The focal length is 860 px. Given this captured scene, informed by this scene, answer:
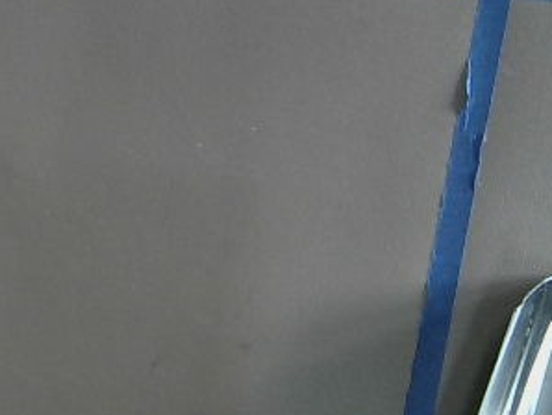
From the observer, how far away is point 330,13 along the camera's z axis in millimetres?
296

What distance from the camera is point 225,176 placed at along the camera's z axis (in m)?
0.299

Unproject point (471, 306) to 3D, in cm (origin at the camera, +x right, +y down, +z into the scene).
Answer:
(6.5, 3.3, 30.2)

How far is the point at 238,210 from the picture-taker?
0.300 metres

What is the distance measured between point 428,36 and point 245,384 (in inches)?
5.32

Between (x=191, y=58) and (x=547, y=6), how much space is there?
11.9 centimetres

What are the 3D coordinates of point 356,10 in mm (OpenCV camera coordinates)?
(27, -67, 296)

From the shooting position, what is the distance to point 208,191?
0.981ft

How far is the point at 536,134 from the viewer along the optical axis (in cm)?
29.9

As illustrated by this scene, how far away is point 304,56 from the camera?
0.297 m

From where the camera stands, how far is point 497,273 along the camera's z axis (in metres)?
0.302

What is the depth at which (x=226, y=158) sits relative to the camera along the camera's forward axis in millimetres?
299

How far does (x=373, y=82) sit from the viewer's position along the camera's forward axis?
297mm

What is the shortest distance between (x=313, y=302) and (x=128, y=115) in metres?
0.092

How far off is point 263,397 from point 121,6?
146 mm

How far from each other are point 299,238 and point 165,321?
55 mm

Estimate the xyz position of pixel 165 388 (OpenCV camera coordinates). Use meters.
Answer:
(-0.039, 0.064, 0.303)

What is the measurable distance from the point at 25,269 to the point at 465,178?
0.157 m
